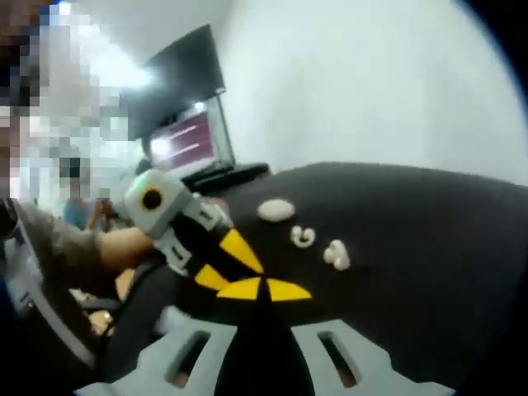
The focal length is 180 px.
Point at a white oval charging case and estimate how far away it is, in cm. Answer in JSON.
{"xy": [277, 209], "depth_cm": 26.6}
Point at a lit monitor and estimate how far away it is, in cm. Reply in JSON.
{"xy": [186, 144], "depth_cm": 69.7}
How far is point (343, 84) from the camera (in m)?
0.505
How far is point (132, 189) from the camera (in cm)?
14.8
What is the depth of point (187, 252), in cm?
16.5
